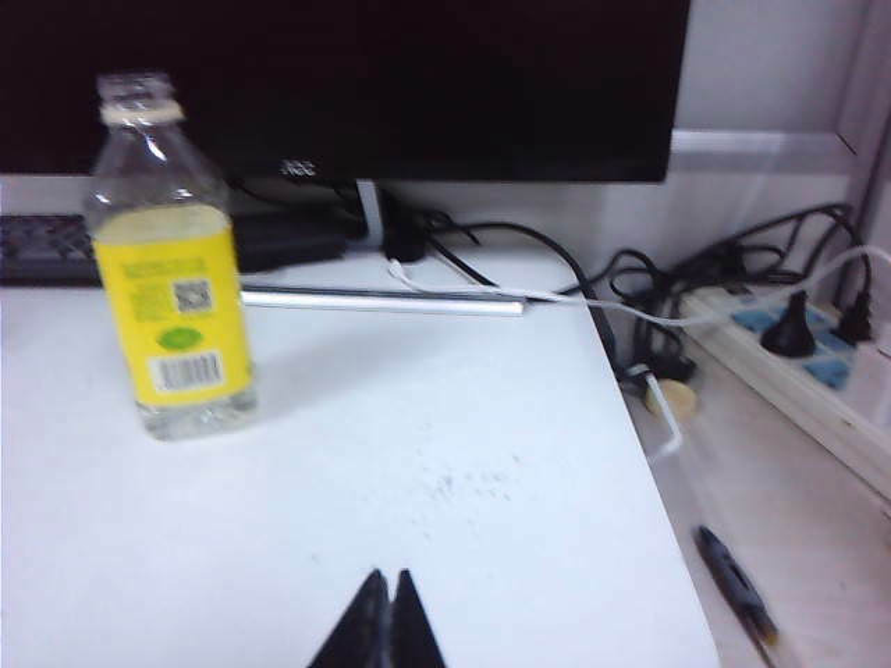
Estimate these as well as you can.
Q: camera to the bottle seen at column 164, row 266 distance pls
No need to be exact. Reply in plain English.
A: The bottle seen at column 164, row 266 lies at roughly 28 centimeters from the camera.
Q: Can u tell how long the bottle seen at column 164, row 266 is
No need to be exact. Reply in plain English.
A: Judging from the image, the bottle seen at column 164, row 266 is about 17 centimeters long.
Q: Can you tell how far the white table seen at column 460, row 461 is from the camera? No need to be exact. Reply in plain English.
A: The camera depth at the white table seen at column 460, row 461 is 31 centimeters.
